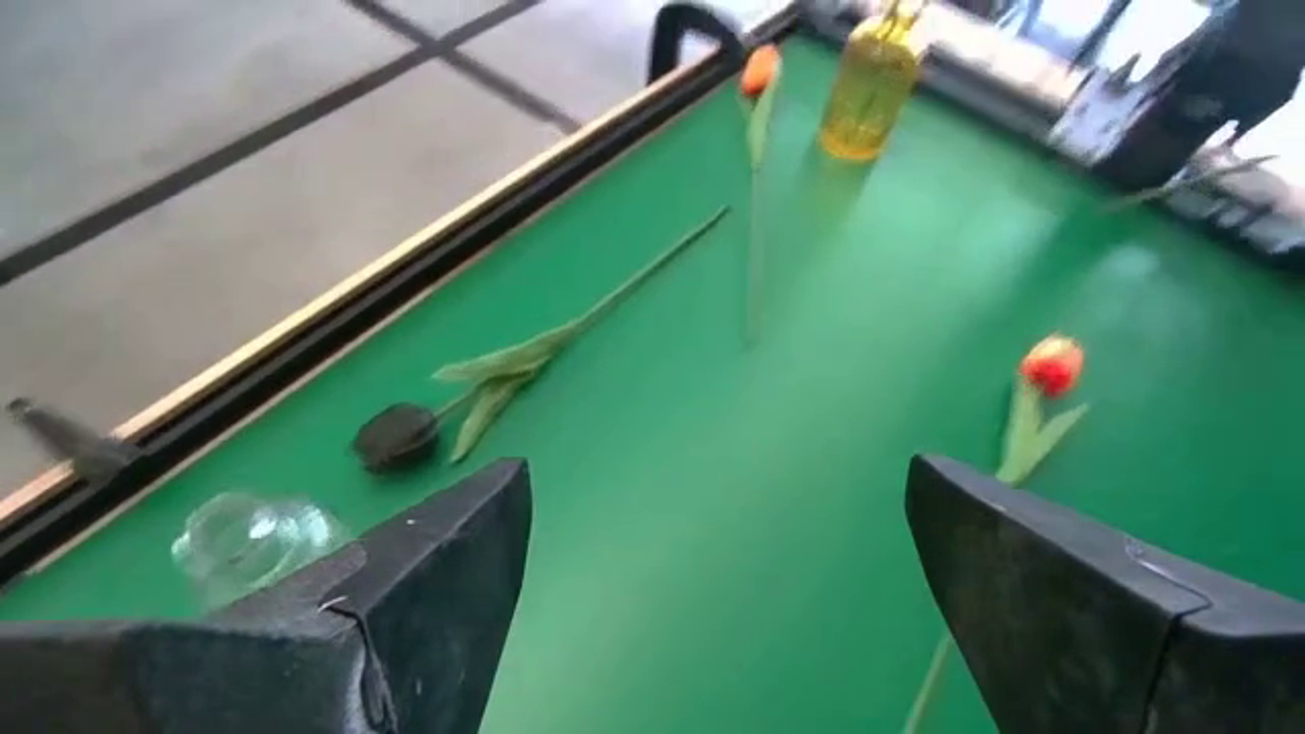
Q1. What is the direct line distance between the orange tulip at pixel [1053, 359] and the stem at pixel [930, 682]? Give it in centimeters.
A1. 23.4 cm

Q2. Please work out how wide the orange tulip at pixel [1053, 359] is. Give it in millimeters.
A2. 42 mm

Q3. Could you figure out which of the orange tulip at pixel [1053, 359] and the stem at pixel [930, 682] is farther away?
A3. The orange tulip

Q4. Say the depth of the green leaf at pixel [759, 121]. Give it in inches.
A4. 23.3 in

